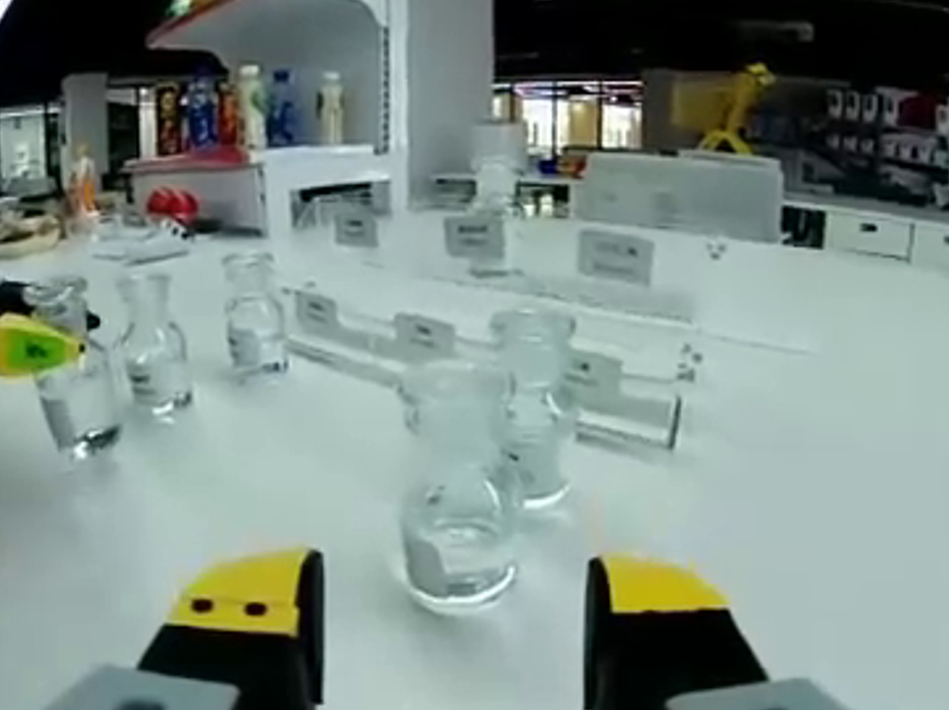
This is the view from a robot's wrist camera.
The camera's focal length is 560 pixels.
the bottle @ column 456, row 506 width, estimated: 3.3 centimeters
